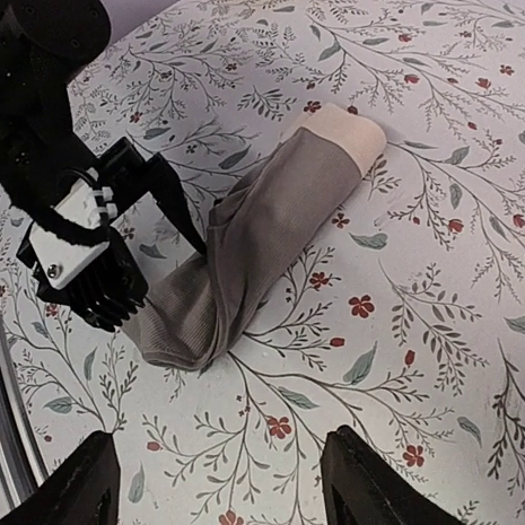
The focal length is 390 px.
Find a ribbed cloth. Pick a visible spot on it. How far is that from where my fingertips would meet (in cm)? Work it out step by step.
Where the fingertips would meet: at (220, 447), depth ≈ 9.3 cm
Ribbed cloth: at (199, 309), depth ≈ 26.2 cm
Forward = object depth − fingertip depth = 26.2 − 9.3 = 16.9 cm
Right of the fingertips ≈ -1.2 cm
Down from the fingertips ≈ -1.2 cm
Straight-line distance = √(forward² + right² + down²) = √(16.9² + (-1.2)² + (-1.2)²) = 17.0 cm
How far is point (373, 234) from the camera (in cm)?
26.2
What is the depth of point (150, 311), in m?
0.25
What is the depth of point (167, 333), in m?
0.25
